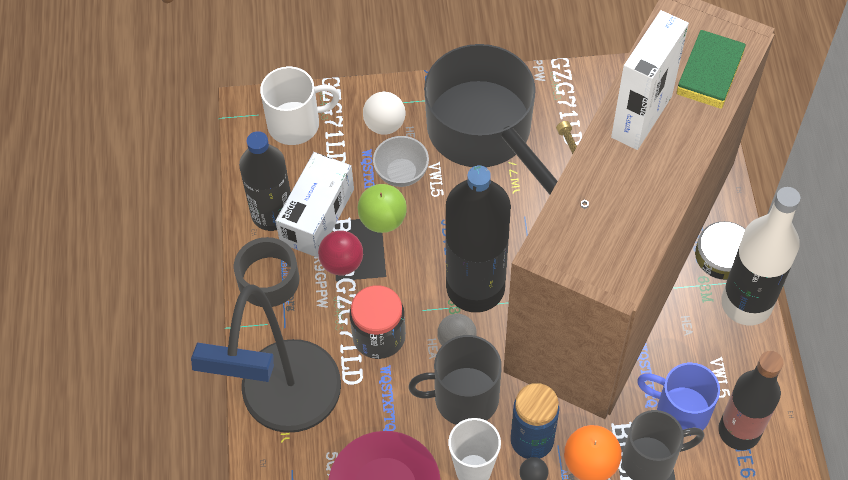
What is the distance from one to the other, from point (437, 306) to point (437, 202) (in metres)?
0.179

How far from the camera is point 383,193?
2162 mm

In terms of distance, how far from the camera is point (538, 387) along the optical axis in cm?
193.0

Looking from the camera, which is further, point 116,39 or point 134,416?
point 116,39

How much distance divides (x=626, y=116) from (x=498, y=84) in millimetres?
523

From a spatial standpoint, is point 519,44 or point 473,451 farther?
point 519,44

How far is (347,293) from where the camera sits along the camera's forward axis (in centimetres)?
215.7

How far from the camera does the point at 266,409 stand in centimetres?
204.9

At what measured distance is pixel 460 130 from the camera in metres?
2.291

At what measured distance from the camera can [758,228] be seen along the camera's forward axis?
1949 mm

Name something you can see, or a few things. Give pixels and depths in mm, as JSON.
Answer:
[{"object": "bottle", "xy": [264, 180], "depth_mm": 2089}]

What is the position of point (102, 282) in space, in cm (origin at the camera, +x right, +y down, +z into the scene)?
(-63.2, 8.4, 285.8)

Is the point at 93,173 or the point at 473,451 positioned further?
the point at 93,173

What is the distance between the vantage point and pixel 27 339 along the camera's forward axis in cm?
280.0

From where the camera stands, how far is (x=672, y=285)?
2.130 metres

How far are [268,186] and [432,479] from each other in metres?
0.482

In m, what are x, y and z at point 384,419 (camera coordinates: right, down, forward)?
(-0.056, 0.254, 2.058)

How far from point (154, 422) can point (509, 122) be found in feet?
3.032
